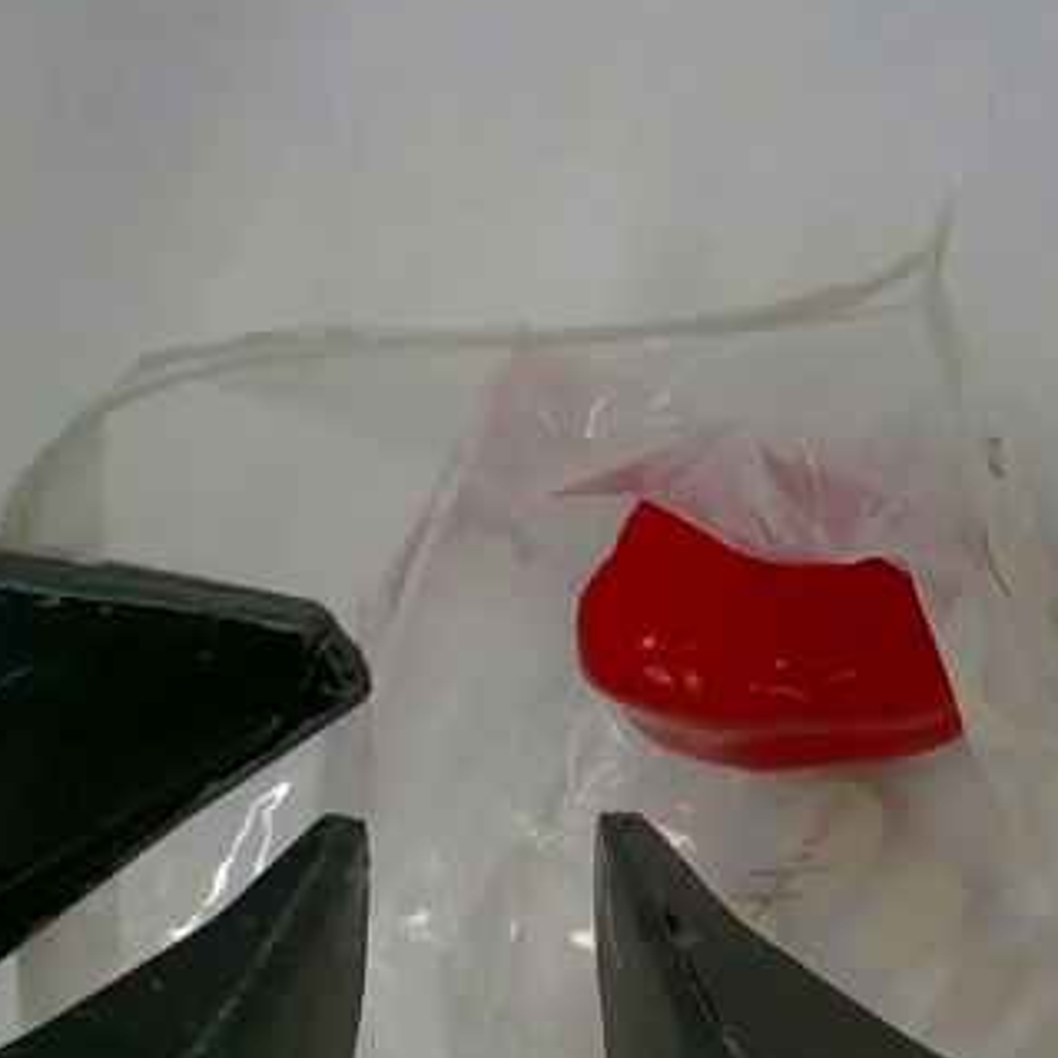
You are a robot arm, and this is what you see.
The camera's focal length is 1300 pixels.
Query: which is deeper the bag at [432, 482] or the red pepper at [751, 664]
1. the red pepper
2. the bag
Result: 2
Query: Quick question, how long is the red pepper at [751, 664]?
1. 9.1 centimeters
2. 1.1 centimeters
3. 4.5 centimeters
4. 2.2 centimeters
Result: 1
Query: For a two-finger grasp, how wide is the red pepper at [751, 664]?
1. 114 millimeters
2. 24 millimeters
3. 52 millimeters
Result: 3
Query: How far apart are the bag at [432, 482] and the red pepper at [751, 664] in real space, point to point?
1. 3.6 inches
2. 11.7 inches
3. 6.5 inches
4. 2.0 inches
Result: 3
